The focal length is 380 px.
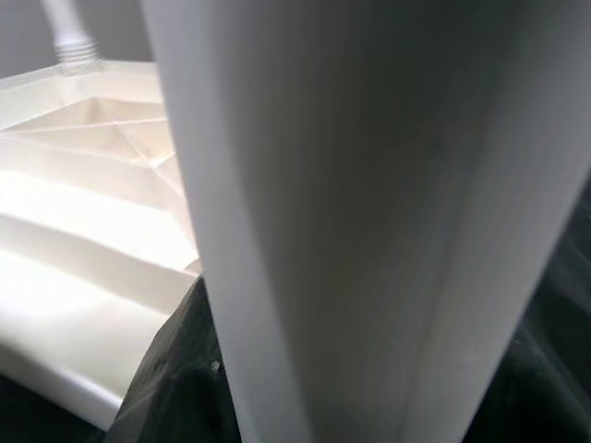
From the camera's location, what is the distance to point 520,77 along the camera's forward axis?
46 mm

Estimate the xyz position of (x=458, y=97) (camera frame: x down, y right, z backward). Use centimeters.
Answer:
(-1.5, 2.0, -4.6)

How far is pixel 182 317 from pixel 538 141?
0.063m

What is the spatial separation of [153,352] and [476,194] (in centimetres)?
5.7

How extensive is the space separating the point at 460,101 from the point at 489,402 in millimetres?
48

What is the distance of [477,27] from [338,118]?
1.9cm

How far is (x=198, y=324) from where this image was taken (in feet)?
0.212

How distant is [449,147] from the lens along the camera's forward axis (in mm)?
49

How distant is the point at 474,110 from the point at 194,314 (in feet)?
0.178

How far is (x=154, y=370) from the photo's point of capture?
0.060m

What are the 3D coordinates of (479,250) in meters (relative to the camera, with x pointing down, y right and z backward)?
(0.005, 0.028, -0.057)

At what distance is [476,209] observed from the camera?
2.12 inches

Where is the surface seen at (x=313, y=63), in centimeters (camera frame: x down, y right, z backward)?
(-1.9, 0.2, -4.6)

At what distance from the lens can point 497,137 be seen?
5.0 centimetres

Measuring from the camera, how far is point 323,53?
4.6 cm

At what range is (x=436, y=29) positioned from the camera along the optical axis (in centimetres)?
4.3

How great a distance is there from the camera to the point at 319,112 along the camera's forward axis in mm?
49
